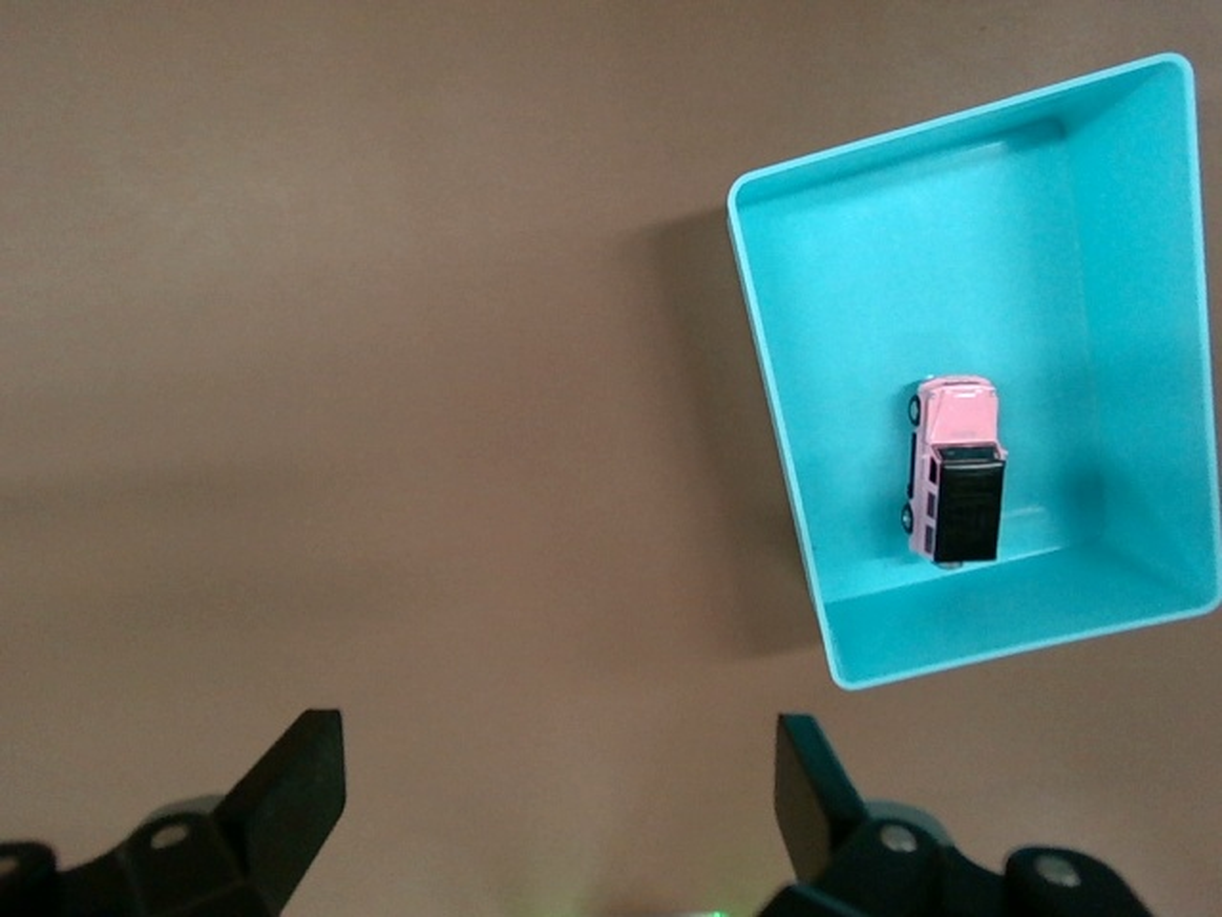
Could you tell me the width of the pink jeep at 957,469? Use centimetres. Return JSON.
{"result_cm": 6.1}
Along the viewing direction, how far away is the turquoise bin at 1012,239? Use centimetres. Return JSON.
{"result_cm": 49.0}
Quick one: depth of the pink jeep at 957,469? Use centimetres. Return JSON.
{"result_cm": 48.3}
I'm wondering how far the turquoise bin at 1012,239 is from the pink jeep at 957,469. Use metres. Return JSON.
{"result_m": 0.159}
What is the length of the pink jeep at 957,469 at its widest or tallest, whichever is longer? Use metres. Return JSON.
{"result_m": 0.128}
